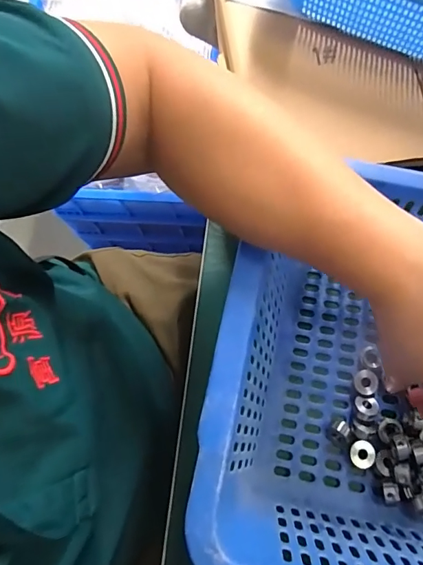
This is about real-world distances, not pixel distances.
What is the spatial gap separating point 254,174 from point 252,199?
0.01 meters

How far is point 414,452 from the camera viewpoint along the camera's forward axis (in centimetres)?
30.7

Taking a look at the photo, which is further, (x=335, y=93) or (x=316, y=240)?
(x=335, y=93)

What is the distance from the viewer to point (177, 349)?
49.1cm

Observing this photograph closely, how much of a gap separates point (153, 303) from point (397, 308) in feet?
1.05

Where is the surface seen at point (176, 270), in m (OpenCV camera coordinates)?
(-0.036, -0.016, 0.530)

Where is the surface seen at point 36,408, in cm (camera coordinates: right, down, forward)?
(-8.3, 6.2, 22.7)

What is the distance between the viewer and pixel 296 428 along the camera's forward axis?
343mm

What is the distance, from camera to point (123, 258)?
543mm

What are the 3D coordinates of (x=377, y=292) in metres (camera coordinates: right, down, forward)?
(0.095, 0.005, 0.226)

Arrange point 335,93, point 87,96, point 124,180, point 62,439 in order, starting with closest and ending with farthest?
point 87,96 → point 62,439 → point 335,93 → point 124,180

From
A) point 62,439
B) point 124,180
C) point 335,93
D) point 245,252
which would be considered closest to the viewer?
point 62,439

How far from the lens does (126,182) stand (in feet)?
2.72

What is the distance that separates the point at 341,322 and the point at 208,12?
1.076ft

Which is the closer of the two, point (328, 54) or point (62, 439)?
point (62, 439)

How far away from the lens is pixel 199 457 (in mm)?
241

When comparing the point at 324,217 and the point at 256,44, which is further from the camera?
the point at 256,44

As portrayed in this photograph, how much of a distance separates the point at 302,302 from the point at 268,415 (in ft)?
0.34

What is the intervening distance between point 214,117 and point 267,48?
0.562 ft

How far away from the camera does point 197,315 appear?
381mm

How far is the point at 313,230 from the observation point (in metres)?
0.23

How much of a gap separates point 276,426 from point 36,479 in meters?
0.18

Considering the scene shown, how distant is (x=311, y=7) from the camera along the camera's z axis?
0.36m
